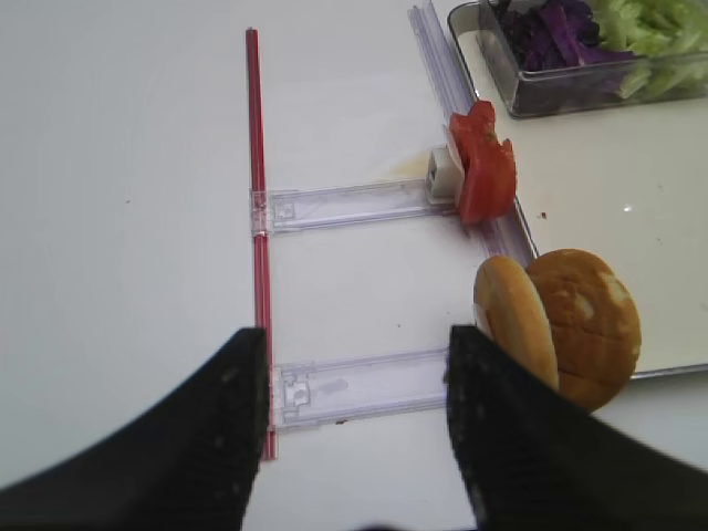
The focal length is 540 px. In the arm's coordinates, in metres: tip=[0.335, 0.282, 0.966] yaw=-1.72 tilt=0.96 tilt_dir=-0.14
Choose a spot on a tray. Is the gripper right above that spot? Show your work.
Tray: at (613, 187)
Where the gripper would land: (360, 506)
Gap right in the image ≈ 0.195 m
Gap up in the image ≈ 0.217 m
Image right, in the arm's axes = (cos(yaw), sin(yaw)) = (cos(-1.72), sin(-1.72)) = (-0.149, -0.989)
Image up, in the arm's axes = (-sin(yaw), cos(yaw)) = (0.989, -0.149)
Move = gap right · image right + gap up · image up = 0.195 · (-0.149, -0.989) + 0.217 · (0.989, -0.149) = (0.186, -0.225) m
Target = tip + move = (0.335, 0.282) + (0.186, -0.225) = (0.521, 0.057) m
Distance to move = √(0.186² + (-0.225)²) = 0.292 m
Lined up (within 0.02 m)? 0.292 ≥ 0.02, so no
